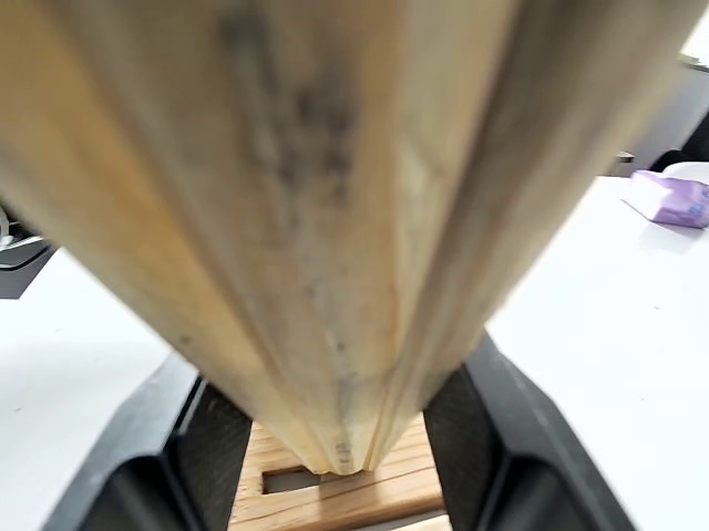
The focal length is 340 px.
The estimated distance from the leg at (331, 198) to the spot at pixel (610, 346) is 41 centimeters.
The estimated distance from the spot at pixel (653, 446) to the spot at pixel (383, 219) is 35 centimeters.
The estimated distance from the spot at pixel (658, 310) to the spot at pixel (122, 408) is 53 centimeters.
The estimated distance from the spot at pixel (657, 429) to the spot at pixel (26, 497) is 45 centimeters.
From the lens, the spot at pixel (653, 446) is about 26 centimeters away.
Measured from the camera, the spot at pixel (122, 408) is 6 centimeters away.
